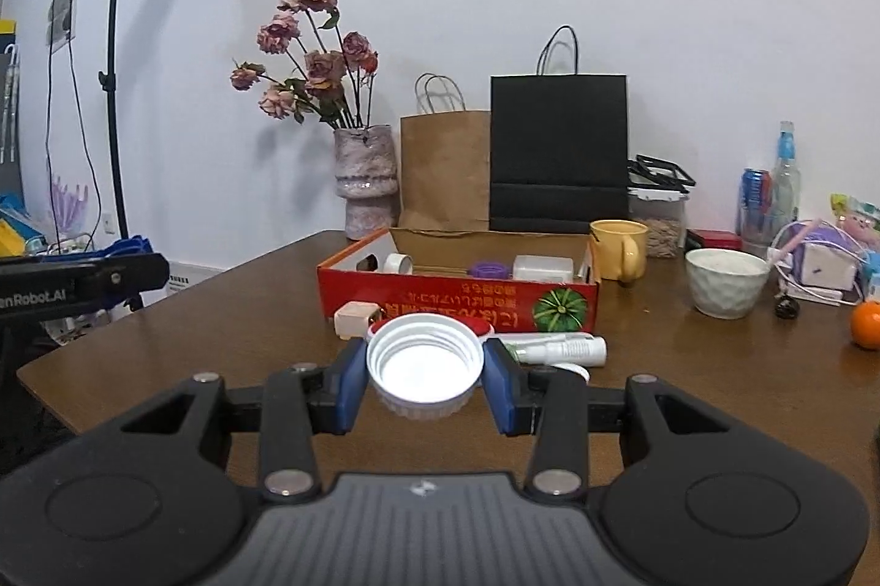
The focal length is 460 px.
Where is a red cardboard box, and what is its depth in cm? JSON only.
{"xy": [454, 293], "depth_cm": 49.3}
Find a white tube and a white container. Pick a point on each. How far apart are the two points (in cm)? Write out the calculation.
White tube: pixel (558, 348), depth: about 41.4 cm
White container: pixel (542, 267), depth: about 61.7 cm
Offset in the image plane: about 7.5 cm
Depth offset = 61.7 - 41.4 = 20.3 cm
Straight-line distance = sqrt(offset in the image plane^2 + depth offset^2) = sqrt(7.5^2 + 20.3^2) = 21.6 cm
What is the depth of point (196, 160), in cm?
126.0
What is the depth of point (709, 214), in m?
0.78
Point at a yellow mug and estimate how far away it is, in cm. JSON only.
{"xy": [618, 248], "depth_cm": 63.6}
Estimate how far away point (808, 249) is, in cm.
48.5
